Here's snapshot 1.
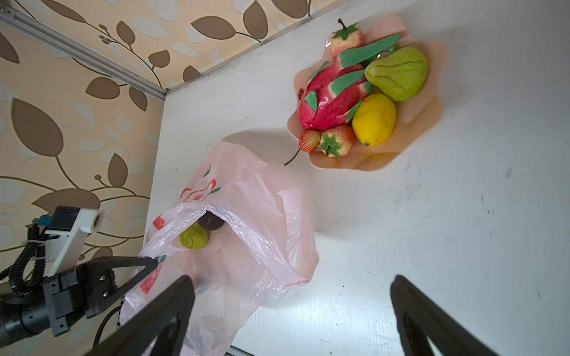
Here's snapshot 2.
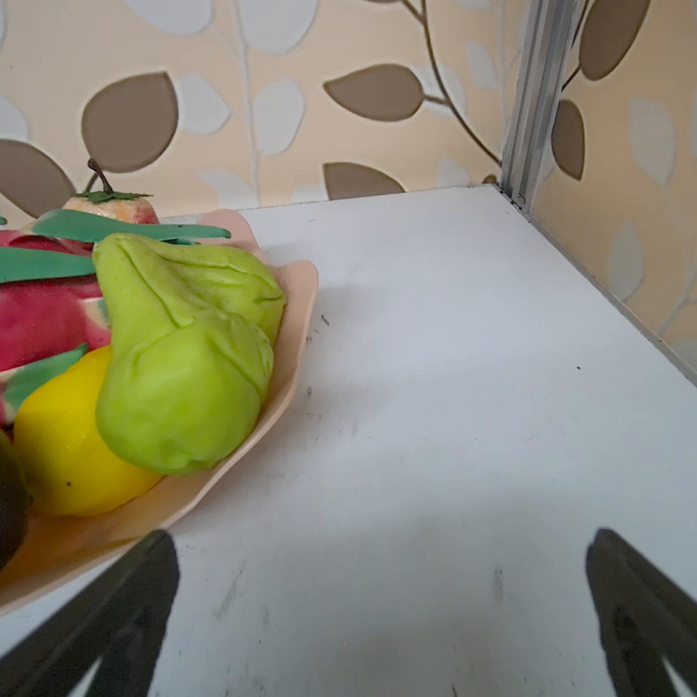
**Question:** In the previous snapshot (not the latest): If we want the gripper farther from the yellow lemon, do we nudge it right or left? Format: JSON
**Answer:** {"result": "left"}

